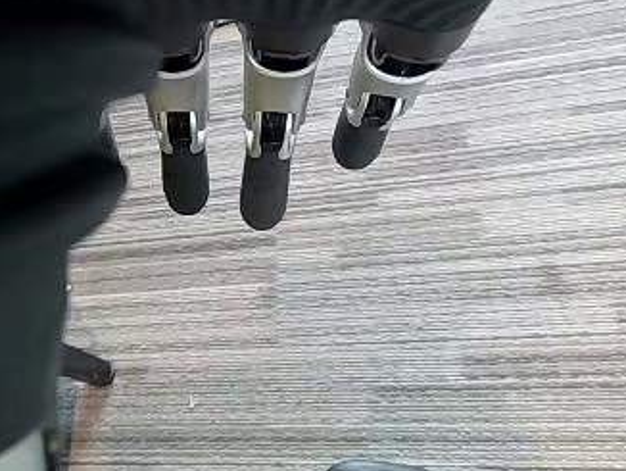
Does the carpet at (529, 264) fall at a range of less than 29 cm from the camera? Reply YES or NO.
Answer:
NO
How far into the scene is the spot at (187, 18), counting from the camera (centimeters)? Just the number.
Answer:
7.1
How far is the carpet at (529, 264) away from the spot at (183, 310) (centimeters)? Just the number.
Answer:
34.5
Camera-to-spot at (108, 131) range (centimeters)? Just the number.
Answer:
6.2
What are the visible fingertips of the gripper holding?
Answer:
The visible fingertips do not appear to be holding anything.
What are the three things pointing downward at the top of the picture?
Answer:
They are robotic fingers with silver segments and black tips.
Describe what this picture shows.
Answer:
A robotic hand with silver and black fingers hangs over a striped, greyish carpeted floor, with a dark shape along the left side.
